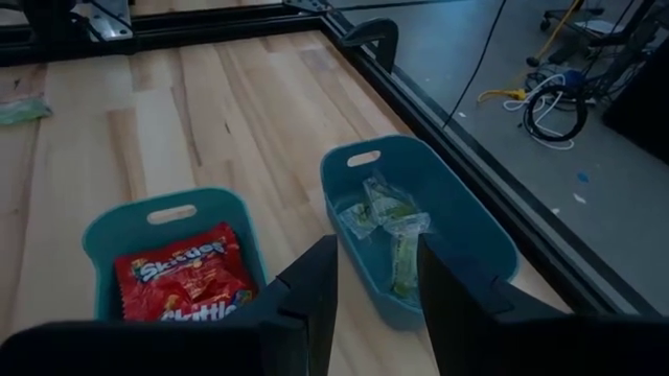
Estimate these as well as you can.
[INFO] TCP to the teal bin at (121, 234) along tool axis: 4.5 in
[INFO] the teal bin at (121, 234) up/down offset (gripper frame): down 2.2 in
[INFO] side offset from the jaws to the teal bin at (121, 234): left 6.4 in
